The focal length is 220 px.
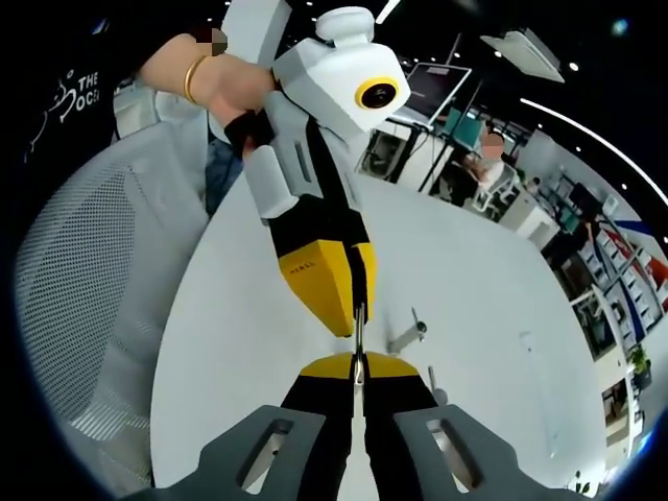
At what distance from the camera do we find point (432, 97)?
1.721 ft

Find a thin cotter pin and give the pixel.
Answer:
[359,338]

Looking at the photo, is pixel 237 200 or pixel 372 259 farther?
pixel 237 200

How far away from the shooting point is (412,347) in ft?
0.82

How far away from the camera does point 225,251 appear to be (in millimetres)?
259

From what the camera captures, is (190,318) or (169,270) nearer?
(190,318)

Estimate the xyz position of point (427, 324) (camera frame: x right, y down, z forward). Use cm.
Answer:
(11.1, 9.6, 28.2)

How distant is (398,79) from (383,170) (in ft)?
8.17

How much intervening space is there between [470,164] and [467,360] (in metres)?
2.39

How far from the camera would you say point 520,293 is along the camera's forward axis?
1.404 feet

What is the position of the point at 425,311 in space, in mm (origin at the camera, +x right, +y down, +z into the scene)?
(112, 82, 297)

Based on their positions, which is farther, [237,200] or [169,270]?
[237,200]

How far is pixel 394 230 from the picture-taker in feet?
1.35

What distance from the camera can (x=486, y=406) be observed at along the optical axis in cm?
20.7

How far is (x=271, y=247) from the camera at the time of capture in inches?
11.38

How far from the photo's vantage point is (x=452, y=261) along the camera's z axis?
0.41m

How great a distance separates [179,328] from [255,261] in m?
0.13

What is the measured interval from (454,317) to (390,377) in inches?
10.80
